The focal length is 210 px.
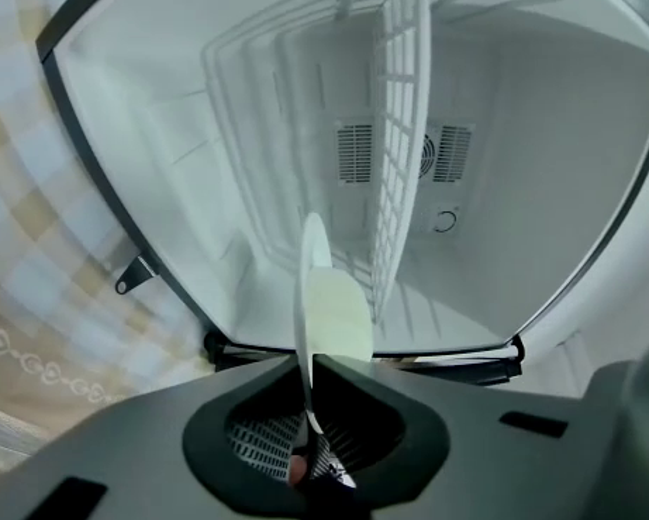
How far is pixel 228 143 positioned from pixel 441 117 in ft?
0.972

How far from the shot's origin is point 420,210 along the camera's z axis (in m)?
0.349

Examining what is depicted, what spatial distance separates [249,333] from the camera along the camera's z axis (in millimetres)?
297

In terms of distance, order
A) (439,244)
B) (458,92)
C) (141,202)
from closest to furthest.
(141,202)
(458,92)
(439,244)

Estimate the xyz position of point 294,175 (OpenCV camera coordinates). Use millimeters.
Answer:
(-46, -135, 321)

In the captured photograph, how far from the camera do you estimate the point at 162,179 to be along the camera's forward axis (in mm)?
155

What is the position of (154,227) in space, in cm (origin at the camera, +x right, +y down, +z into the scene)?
(-15.0, -2.8, 15.4)

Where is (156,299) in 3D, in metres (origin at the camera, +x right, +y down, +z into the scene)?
(-0.192, 0.047, 0.202)

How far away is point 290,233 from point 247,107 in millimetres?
231

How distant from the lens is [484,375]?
9.65 inches

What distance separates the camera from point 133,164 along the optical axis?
122 millimetres

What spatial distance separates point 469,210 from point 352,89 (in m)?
0.275

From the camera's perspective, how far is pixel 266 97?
23.4cm

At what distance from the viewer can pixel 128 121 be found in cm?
10.8

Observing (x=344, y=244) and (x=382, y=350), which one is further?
(x=344, y=244)

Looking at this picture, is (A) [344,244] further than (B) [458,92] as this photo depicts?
Yes

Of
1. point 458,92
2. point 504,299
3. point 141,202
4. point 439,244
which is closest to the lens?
point 141,202

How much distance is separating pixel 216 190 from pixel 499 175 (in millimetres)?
402

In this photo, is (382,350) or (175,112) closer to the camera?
(175,112)

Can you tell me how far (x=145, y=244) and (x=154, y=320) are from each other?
0.100 meters

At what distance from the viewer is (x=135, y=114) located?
11.2 centimetres

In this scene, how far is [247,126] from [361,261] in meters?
0.289

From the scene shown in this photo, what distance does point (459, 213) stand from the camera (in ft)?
1.133
